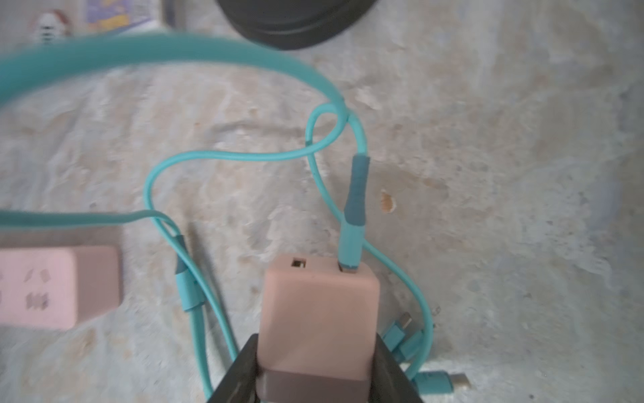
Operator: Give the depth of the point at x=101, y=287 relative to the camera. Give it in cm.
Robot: About 14.4 cm.
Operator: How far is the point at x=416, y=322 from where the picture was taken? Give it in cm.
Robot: I'd say 11.1 cm.
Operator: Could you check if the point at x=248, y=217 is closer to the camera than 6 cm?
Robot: no
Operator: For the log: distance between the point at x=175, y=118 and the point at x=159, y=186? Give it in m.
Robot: Estimated: 0.043 m.
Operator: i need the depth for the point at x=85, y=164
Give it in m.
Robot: 0.164 m from the camera.
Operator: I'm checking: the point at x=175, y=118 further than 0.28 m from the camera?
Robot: no
